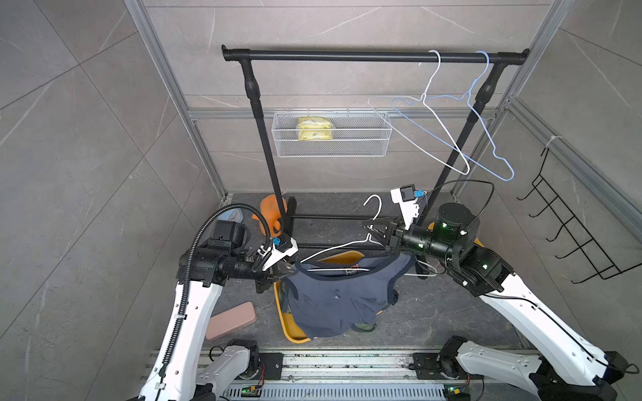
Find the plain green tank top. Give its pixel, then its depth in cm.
(365, 326), 76.5 cm
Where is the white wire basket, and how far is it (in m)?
(308, 134), 0.879 m
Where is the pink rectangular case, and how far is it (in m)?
(219, 324), 0.839 m
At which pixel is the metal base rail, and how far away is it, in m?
(305, 376), 0.746 m
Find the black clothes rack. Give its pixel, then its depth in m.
(485, 92), 0.577 m
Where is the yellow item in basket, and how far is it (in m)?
(310, 128), 0.887 m
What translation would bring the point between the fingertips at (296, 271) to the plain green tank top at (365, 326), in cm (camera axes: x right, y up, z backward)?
20.1, -20.5, -12.9
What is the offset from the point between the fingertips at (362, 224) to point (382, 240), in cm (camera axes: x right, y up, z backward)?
4.0, -3.6, 2.9
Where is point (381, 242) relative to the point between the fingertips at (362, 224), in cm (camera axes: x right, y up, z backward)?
3.8, -4.0, 3.0
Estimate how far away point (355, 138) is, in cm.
90.3
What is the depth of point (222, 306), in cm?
87.6
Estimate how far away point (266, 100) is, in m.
0.90
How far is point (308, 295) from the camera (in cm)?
69.1
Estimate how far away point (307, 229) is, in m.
1.10
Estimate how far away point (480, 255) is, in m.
0.46
